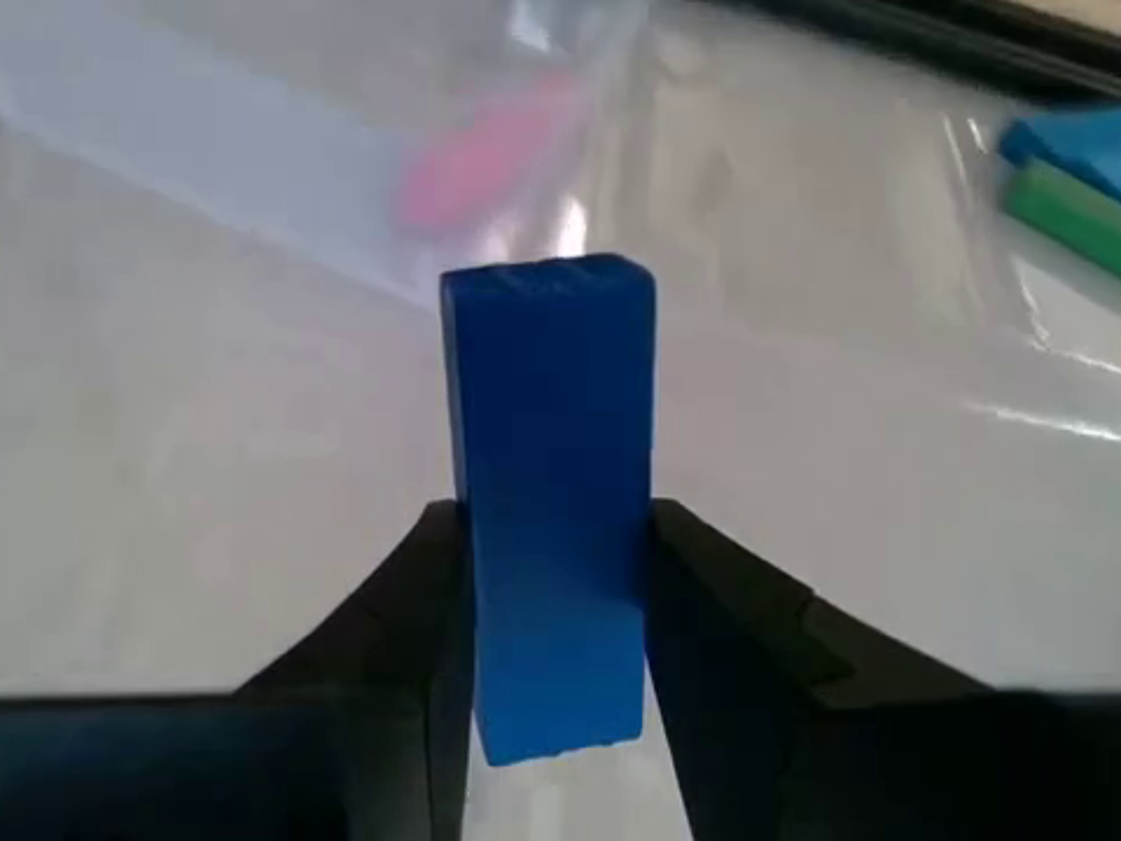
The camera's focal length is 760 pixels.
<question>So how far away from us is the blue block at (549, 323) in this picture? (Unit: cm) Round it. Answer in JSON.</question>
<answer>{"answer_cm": 9}</answer>
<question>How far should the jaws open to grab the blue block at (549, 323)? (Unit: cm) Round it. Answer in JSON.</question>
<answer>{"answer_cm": 2}</answer>
